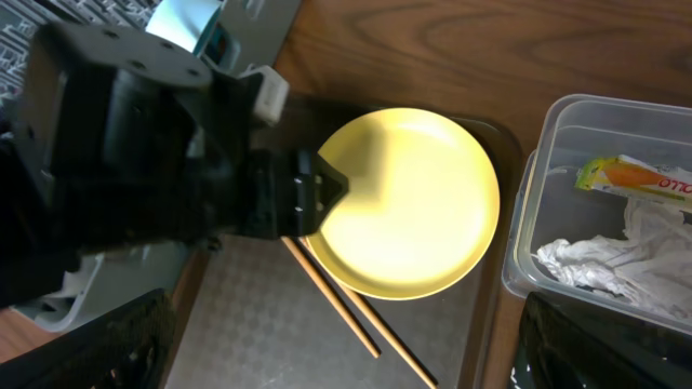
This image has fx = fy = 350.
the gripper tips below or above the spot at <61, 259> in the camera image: below
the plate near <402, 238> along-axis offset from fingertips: 21.7 cm
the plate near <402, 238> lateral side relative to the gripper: right
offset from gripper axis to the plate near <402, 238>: right 5.6 cm, then down 10.8 cm
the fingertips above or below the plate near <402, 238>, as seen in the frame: below
